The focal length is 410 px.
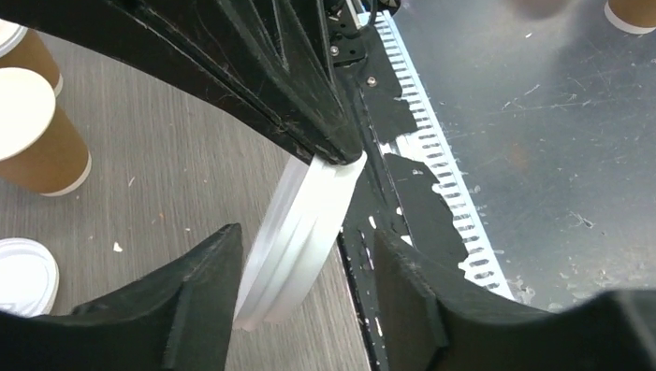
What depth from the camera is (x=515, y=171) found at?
0.396m

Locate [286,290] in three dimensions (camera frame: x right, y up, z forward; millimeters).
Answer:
(-13, -33, 127)

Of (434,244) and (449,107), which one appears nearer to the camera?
(434,244)

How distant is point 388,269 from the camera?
11.2 cm

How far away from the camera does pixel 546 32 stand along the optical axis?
47.8 centimetres

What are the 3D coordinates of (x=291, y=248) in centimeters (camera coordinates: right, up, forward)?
(-1.1, -1.9, 12.2)

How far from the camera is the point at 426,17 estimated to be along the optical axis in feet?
1.584

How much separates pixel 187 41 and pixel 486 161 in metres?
0.356

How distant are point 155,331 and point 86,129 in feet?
1.345

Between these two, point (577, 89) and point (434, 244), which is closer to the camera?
point (434, 244)

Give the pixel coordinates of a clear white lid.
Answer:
(296, 231)

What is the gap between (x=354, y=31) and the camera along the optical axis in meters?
0.456

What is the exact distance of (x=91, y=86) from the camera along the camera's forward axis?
1.390 ft

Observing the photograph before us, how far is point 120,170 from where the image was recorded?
383mm

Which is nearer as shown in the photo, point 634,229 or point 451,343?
point 451,343

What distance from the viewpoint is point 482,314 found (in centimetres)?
7.0

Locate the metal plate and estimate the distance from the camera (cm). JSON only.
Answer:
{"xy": [572, 147], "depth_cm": 41.0}

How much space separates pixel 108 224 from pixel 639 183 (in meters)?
0.503
